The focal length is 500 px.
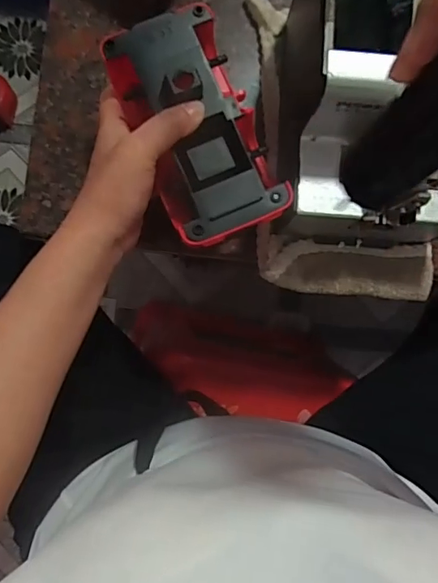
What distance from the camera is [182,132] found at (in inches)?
12.57

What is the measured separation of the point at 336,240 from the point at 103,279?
189mm

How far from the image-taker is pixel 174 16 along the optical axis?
33.1cm

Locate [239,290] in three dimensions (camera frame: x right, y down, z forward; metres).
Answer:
(0.045, -0.003, 1.080)

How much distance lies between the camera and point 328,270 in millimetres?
408

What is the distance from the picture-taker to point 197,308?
3.574 ft

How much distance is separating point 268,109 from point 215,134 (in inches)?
4.08

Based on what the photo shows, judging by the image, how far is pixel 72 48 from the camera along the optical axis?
0.417 m

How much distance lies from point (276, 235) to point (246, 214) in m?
0.084

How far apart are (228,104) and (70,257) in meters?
0.143

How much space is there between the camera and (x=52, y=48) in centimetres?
41.6

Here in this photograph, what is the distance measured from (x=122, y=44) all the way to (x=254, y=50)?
147mm

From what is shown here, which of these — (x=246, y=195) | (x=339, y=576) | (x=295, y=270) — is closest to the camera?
(x=339, y=576)

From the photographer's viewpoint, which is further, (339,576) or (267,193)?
(267,193)

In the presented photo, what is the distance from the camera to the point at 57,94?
0.414 meters

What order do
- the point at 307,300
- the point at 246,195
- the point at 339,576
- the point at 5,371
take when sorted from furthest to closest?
the point at 307,300, the point at 246,195, the point at 5,371, the point at 339,576

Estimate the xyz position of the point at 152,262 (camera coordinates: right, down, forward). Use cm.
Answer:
(-13.9, -6.1, 105.7)

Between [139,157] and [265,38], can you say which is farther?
[265,38]

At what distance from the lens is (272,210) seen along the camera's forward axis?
0.332 metres

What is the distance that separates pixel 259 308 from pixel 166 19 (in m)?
0.789

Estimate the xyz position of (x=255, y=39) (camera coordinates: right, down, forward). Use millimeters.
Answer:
(31, -216, 432)

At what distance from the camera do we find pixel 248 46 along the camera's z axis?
0.432 m

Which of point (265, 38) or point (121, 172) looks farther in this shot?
point (265, 38)
